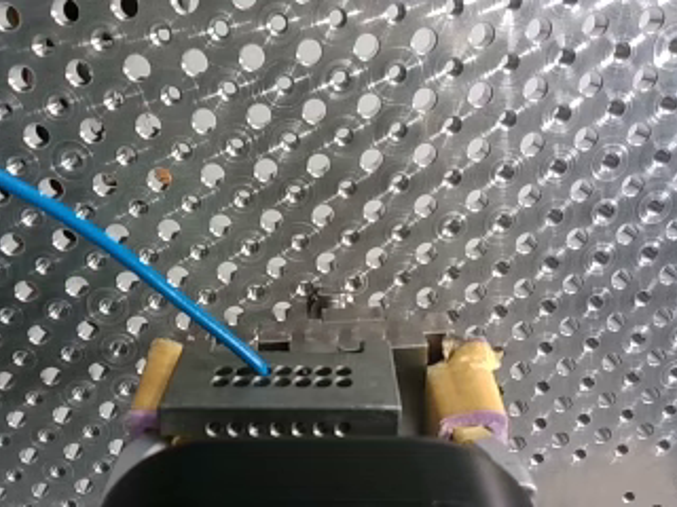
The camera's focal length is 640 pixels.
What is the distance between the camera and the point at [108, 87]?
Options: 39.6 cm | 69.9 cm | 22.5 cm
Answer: 22.5 cm
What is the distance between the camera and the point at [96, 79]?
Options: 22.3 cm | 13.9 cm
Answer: 22.3 cm
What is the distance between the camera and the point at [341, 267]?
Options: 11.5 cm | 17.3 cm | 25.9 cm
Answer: 25.9 cm
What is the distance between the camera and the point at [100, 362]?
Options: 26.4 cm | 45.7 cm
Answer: 26.4 cm
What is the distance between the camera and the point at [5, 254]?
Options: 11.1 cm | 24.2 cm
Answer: 24.2 cm
